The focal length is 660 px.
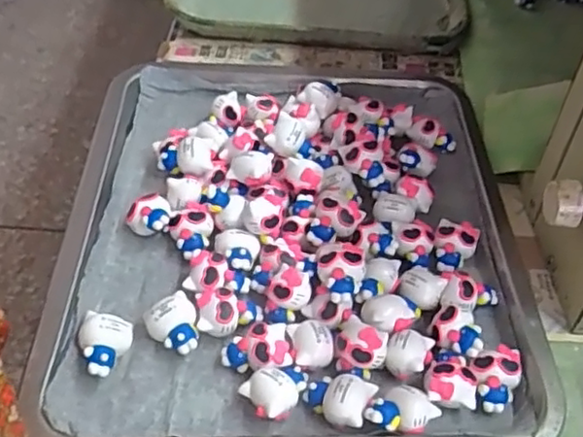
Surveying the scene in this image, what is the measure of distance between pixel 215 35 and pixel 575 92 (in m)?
0.314

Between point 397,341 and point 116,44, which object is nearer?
point 397,341

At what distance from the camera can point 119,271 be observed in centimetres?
38.9

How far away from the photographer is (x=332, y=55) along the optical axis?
1.814ft

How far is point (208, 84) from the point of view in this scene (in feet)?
1.630

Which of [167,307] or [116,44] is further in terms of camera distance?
[116,44]

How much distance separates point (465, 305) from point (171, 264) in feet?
0.565

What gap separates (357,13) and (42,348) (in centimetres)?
41.8

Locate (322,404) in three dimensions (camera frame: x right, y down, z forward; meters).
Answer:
(0.015, 0.092, 0.322)

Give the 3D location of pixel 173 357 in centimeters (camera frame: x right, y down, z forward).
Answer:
(-6.1, 7.3, 34.6)

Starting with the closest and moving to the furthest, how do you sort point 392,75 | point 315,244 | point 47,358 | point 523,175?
point 47,358, point 315,244, point 523,175, point 392,75

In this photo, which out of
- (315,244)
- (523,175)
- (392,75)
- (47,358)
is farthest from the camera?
(392,75)

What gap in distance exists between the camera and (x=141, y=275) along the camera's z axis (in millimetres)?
388

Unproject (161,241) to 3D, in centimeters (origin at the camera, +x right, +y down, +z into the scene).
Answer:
(-7.8, 1.4, 40.4)

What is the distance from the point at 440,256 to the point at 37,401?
0.747ft

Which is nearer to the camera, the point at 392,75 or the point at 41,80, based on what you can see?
the point at 392,75

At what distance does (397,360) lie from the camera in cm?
32.8

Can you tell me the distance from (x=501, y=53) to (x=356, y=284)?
28.4 cm

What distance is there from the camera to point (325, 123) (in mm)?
455

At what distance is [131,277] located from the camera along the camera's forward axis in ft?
1.269

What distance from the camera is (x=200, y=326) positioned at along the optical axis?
0.347m

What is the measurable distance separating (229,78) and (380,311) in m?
0.236

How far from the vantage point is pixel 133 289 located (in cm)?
38.1
